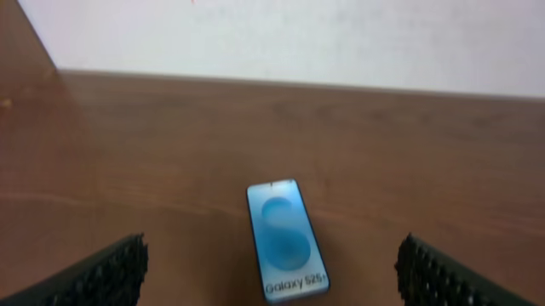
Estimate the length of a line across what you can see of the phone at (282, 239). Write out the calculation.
Actual size ≈ 7.2 cm
Endpoints: (255, 245), (313, 234)
Size in pixels = √((313 - 255)² + (245 - 234)²) = 59 px
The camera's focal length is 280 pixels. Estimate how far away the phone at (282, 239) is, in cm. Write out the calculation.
Distance from the camera = focal length × actual size / size in pixels = 280 × 7.2 / 59 = 34.2 cm
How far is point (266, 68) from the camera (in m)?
0.597
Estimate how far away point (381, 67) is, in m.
0.579
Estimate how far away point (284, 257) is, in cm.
32.2
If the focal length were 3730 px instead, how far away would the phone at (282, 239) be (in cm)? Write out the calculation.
Distance from the camera = focal length × actual size / size in pixels = 3730 × 7.2 / 59 = 455.2 cm
